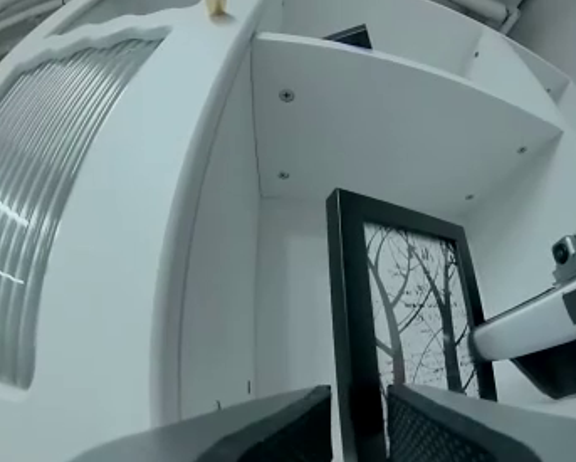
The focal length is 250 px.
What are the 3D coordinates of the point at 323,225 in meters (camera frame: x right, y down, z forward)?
(0.055, -0.009, 0.402)

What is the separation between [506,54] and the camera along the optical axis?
31.4 centimetres

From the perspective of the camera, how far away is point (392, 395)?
86mm

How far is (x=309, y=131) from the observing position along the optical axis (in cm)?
29.1

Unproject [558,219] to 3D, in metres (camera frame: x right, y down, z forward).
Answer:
(0.350, -0.029, 0.215)

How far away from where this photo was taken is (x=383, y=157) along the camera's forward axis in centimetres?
31.5

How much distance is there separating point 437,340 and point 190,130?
0.168m

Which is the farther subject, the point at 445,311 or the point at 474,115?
the point at 474,115

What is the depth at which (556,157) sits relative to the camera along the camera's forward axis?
21.8 centimetres

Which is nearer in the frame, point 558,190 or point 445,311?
point 445,311

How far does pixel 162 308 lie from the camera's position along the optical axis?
0.289 ft

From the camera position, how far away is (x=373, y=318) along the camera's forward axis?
0.109 meters

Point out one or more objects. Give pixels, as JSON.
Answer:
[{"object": "ribbed glass cabinet door", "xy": [41, 224]}]

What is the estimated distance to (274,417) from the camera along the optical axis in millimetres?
74

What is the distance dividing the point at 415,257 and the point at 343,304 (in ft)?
0.194

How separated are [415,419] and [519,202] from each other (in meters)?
0.394

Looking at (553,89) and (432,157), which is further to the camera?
(553,89)

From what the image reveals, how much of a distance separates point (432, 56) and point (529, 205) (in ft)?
1.262
